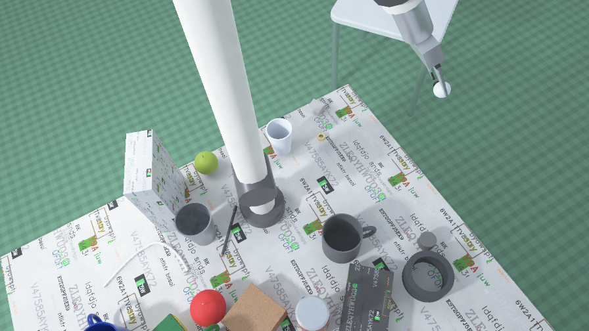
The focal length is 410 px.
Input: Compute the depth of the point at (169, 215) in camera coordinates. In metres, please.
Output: 0.935 m
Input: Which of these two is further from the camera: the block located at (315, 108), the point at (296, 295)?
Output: The block located at (315, 108)
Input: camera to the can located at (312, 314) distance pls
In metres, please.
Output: 0.786 m
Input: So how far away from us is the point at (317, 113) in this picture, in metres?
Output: 1.146 m
